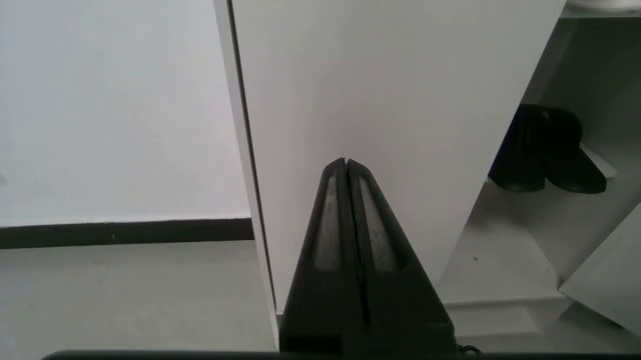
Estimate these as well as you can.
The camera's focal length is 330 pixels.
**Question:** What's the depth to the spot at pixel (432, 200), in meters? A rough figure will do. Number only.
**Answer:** 0.35

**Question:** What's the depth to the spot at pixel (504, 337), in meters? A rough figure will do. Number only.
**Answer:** 0.61

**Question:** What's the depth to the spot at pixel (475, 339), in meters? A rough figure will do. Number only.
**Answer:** 0.60

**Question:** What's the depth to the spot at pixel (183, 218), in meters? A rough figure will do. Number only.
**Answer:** 0.72

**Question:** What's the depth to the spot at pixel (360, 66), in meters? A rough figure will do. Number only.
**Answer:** 0.25

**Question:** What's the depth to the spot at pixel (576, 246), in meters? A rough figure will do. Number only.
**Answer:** 0.50

